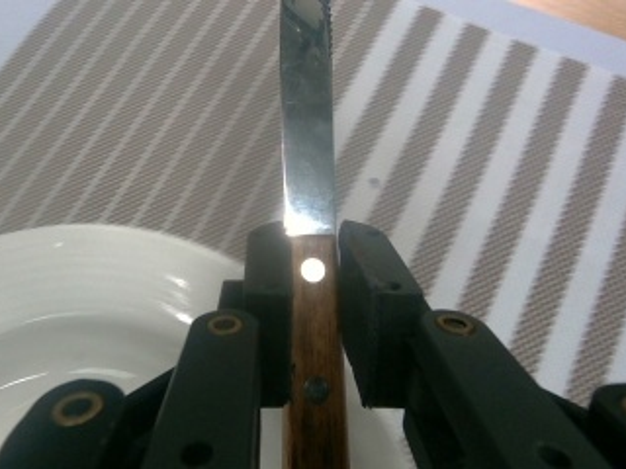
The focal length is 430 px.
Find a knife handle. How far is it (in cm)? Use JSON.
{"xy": [313, 426], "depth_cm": 8.3}
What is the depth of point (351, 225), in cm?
9.8
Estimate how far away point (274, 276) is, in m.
0.081
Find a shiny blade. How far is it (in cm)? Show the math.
Pixel: (312, 69)
Edges: (283, 118), (332, 116)
Span in pixels = √((332 - 283)² + (118 - 116)²) = 49 px
True span ≈ 1.1 cm
Distance = focal length × true span / span in pixels = 430 × 1.1 / 49 = 9.7 cm
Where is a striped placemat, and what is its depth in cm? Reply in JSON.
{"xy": [513, 153], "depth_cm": 17.9}
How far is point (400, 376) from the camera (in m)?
0.076
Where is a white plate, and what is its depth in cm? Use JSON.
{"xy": [55, 305], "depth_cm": 13.8}
